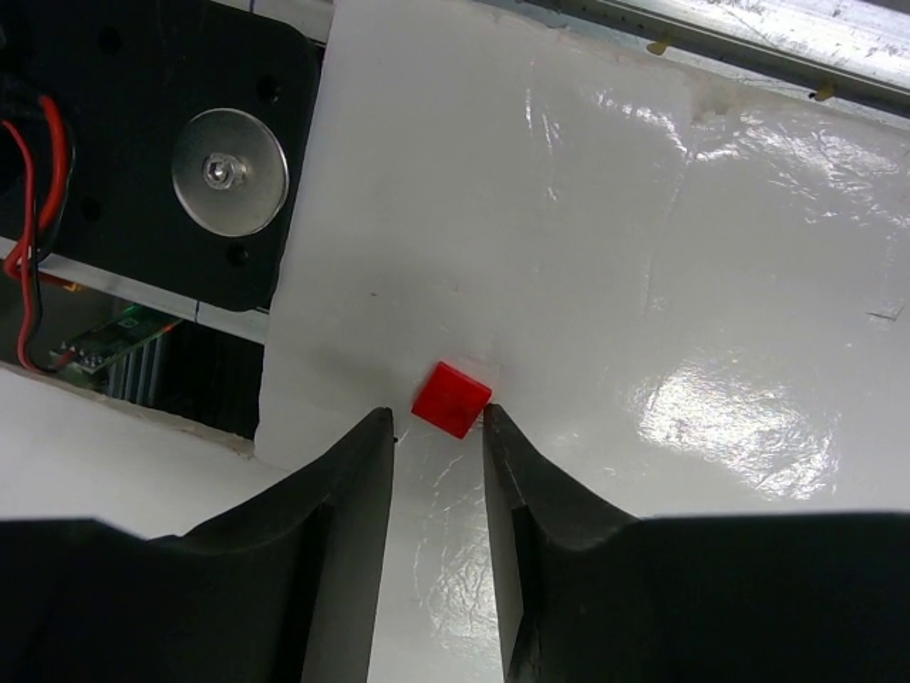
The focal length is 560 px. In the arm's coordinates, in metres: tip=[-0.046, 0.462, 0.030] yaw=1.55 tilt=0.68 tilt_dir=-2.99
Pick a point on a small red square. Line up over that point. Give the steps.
Small red square: at (452, 399)
Going straight down, the gripper lands at: (441, 412)
Gap right in the image: about 0.003 m
Gap up in the image: about 0.004 m
Image right, in the arm's axes = (cos(yaw), sin(yaw)) = (cos(1.55), sin(1.55)) = (0.021, 1.000)
Image up, in the arm's axes = (-sin(yaw), cos(yaw)) = (-1.000, 0.021)
Move = gap right * image right + gap up * image up = 0.003 * (0.021, 1.000) + 0.004 * (-1.000, 0.021) = (-0.004, 0.003) m
New position = tip + move = (-0.046, 0.462) + (-0.004, 0.003) = (-0.050, 0.465) m
Length of the move = sqrt((-0.004)^2 + 0.003^2) = 0.005 m
Lined up before the move (within 0.02 m)? 0.005 < 0.02, so yes
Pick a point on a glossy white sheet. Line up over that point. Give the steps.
Glossy white sheet: at (659, 248)
Going straight down, the gripper lands at: (441, 412)
Gap right in the image: about 0.054 m
Gap up in the image: about 0.044 m
Image right, in the arm's axes = (cos(yaw), sin(yaw)) = (cos(1.55), sin(1.55)) = (0.021, 1.000)
Image up, in the arm's axes = (-sin(yaw), cos(yaw)) = (-1.000, 0.021)
Move = gap right * image right + gap up * image up = 0.054 * (0.021, 1.000) + 0.044 * (-1.000, 0.021) = (-0.043, 0.055) m
New position = tip + move = (-0.046, 0.462) + (-0.043, 0.055) = (-0.089, 0.517) m
Length of the move = sqrt((-0.043)^2 + 0.055^2) = 0.070 m
Lined up before the move (within 0.02 m)? 0.070 >= 0.02, so no
